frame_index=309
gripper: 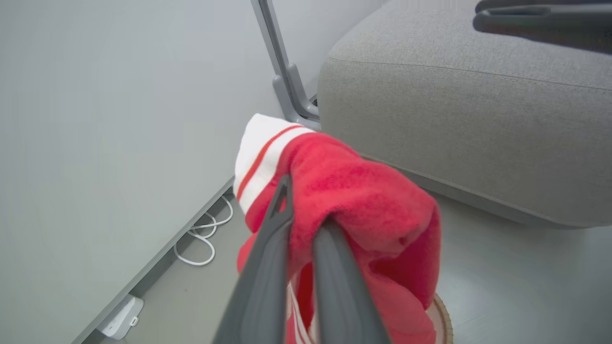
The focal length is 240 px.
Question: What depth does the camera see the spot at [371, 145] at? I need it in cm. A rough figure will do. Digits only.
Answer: 51

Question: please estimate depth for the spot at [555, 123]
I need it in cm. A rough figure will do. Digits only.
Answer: 28

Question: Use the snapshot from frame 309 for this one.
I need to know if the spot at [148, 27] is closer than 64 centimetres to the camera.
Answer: Yes.

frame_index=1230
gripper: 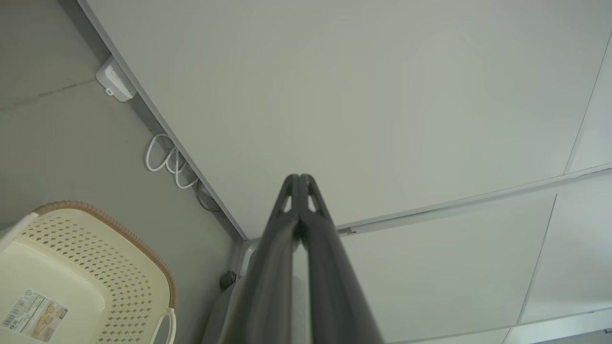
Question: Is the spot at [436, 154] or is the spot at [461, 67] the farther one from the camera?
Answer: spot at [436, 154]

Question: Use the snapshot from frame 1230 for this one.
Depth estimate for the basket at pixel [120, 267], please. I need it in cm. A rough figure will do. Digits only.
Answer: 43

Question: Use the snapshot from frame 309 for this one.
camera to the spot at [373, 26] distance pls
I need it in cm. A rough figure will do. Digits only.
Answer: 48

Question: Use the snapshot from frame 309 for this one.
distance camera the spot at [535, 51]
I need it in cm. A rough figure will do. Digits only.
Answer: 29

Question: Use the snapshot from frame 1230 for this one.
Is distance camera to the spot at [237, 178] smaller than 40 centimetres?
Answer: No.

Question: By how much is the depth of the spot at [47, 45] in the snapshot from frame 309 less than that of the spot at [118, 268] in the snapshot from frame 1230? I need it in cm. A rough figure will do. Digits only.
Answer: 10

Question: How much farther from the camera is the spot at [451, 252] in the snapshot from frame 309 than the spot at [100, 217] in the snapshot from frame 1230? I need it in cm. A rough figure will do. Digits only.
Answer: 11

